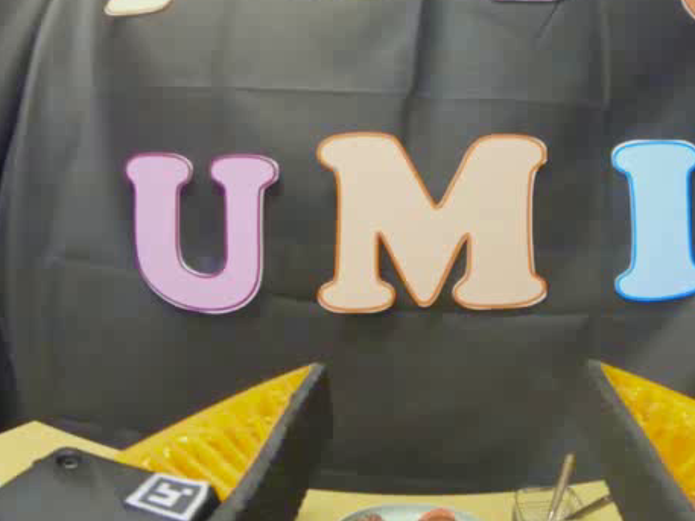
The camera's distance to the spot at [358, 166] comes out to 737 millimetres.
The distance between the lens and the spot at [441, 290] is 741 millimetres.
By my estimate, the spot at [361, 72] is 733 millimetres from the camera.
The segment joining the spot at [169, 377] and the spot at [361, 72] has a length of 686 millimetres.
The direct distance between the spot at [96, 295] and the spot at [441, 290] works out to 626 millimetres.
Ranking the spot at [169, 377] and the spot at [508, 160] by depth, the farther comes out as the spot at [169, 377].
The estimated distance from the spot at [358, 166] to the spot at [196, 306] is 384 millimetres.
